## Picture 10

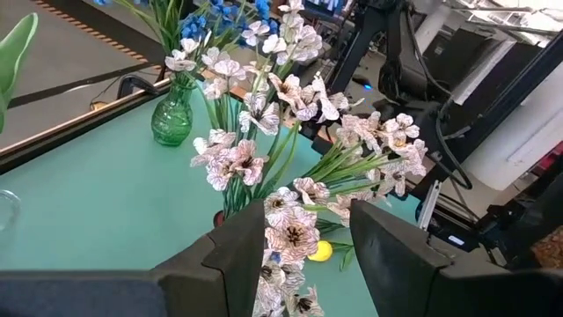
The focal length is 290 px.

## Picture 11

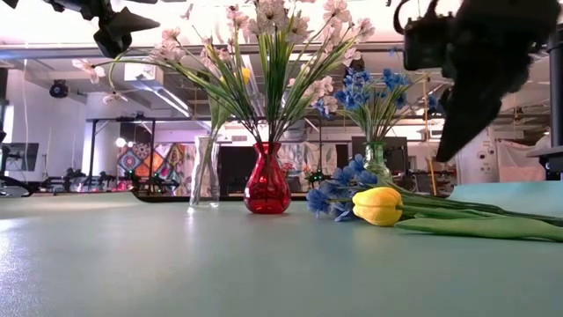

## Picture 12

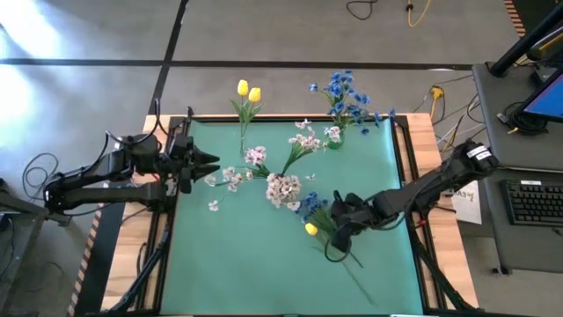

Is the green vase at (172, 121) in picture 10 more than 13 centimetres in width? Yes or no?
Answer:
No
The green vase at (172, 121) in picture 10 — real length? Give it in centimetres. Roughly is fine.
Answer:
12 centimetres
